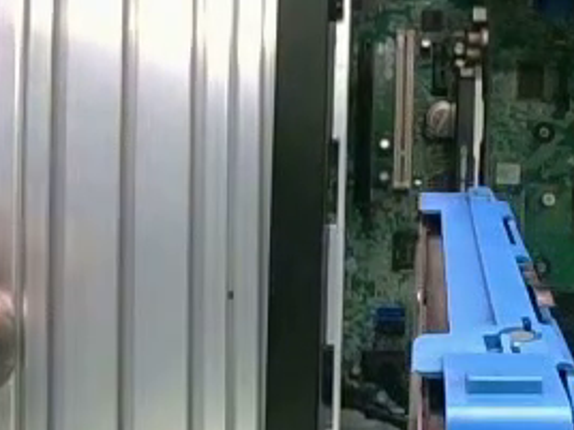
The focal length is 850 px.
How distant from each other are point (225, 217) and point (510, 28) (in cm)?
19.3

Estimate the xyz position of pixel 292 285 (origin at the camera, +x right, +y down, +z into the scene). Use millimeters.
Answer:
(3, 26, 314)

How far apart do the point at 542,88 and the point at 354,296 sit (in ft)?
0.509

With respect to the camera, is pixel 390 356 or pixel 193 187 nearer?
pixel 390 356

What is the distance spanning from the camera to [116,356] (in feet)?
1.655

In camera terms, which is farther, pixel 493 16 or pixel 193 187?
pixel 193 187

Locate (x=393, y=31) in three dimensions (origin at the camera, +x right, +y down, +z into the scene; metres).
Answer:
(0.059, -0.102, 0.469)

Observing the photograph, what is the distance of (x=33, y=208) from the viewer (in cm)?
51.5

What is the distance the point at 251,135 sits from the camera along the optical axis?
500mm

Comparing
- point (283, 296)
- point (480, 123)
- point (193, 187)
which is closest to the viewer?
point (283, 296)

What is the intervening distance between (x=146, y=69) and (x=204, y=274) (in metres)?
0.123

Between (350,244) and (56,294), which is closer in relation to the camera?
(350,244)

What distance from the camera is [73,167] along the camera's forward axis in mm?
513

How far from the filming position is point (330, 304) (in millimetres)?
318

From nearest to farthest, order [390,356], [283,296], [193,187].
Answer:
[283,296], [390,356], [193,187]

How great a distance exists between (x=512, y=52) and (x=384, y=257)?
0.442 ft

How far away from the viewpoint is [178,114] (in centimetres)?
50.5

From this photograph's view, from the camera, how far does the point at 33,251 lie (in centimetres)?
51.4

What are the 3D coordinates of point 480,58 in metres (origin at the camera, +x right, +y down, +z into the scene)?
(0.099, -0.081, 0.429)

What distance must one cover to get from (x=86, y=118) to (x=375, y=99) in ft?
0.552

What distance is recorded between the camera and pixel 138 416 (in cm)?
50.0

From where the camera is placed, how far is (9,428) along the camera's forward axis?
51.0 cm

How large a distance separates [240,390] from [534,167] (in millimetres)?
208
